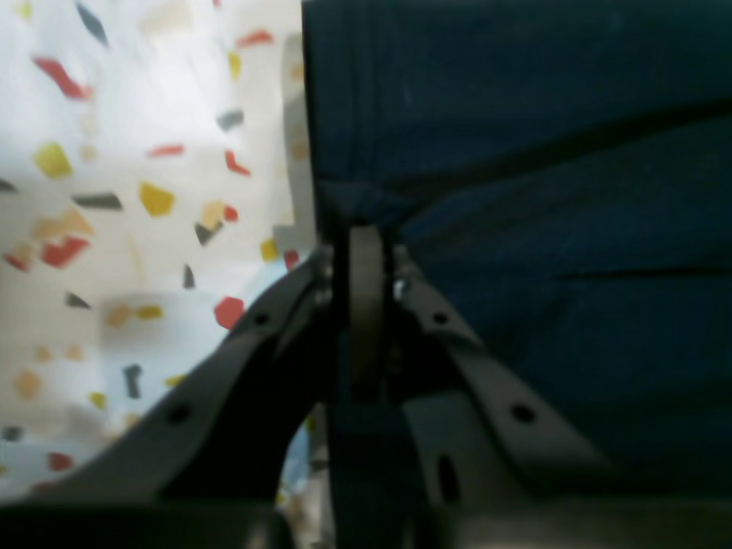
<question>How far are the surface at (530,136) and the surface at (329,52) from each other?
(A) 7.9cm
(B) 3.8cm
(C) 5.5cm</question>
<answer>(A) 7.9cm</answer>
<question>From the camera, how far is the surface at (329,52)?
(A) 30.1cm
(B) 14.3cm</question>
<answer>(B) 14.3cm</answer>
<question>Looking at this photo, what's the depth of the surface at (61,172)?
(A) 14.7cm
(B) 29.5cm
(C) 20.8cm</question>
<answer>(A) 14.7cm</answer>
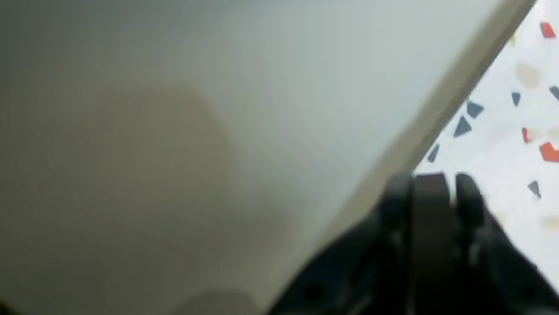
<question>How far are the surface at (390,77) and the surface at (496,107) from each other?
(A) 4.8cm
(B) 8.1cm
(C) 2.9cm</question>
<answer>(A) 4.8cm</answer>
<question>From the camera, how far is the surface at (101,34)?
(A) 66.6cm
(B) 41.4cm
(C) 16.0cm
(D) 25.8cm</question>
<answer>(D) 25.8cm</answer>
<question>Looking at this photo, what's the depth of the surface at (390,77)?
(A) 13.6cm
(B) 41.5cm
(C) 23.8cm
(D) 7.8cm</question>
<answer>(C) 23.8cm</answer>
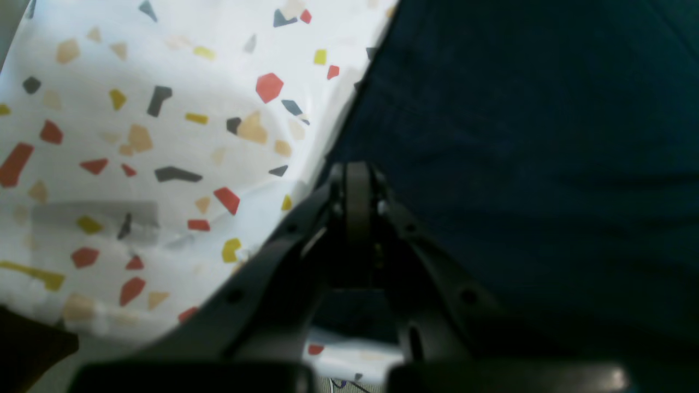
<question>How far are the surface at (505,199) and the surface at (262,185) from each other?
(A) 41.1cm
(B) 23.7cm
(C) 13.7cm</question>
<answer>(C) 13.7cm</answer>
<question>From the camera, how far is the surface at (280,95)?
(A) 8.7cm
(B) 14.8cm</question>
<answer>(B) 14.8cm</answer>
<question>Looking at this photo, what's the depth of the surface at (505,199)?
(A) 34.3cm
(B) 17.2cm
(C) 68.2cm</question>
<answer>(B) 17.2cm</answer>
